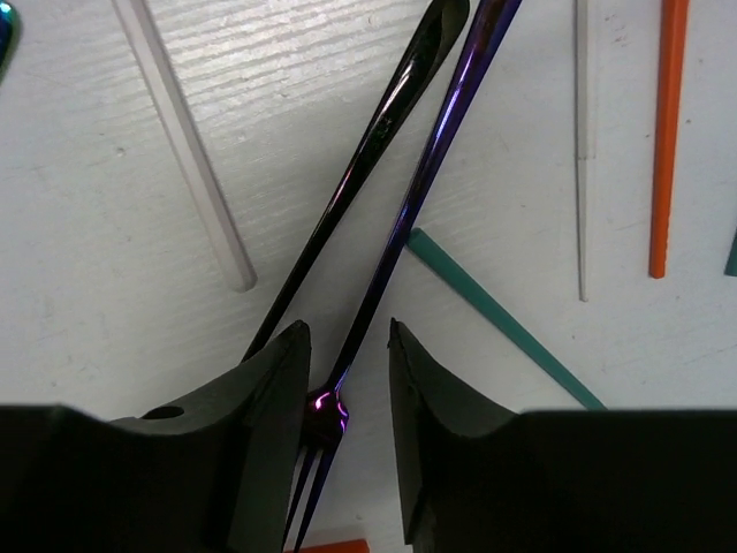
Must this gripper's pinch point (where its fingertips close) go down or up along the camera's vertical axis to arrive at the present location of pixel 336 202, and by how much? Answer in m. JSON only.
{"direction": "up", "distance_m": 0.042}

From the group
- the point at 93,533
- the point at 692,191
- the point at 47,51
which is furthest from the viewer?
the point at 692,191

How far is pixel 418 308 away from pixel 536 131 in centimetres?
6.8

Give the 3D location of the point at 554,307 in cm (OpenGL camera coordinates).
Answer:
(6.6, -0.8, -16.1)

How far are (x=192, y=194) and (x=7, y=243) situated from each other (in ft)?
0.189

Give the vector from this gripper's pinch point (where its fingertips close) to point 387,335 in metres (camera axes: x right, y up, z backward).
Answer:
(0.013, -0.002, -0.008)

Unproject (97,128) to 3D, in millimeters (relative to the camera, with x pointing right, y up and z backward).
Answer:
(-77, 44, -126)

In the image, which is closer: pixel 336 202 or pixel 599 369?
pixel 336 202

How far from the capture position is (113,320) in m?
0.145

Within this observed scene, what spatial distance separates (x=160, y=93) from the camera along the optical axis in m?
0.125

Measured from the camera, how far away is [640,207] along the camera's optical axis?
152 mm

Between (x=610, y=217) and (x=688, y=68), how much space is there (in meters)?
0.049

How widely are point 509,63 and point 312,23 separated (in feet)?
0.191

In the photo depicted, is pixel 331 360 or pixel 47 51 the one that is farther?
pixel 331 360

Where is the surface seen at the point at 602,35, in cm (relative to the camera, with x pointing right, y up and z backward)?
(7.0, 7.4, -13.3)

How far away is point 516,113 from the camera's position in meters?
0.137

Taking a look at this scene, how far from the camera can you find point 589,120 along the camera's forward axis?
0.460 feet

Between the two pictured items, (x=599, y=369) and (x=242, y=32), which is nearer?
(x=242, y=32)

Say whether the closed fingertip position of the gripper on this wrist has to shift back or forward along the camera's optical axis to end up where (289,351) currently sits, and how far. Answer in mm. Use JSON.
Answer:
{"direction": "back", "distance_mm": 35}

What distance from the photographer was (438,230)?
14.7 cm

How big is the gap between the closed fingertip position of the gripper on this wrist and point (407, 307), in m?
0.022

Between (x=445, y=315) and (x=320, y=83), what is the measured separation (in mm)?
84

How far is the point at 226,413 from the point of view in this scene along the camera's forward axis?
0.248 feet

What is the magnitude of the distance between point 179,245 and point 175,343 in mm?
34

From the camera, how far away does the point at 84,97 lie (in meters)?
0.123

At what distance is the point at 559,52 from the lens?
0.133m

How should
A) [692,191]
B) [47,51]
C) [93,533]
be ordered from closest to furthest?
[93,533] < [47,51] < [692,191]
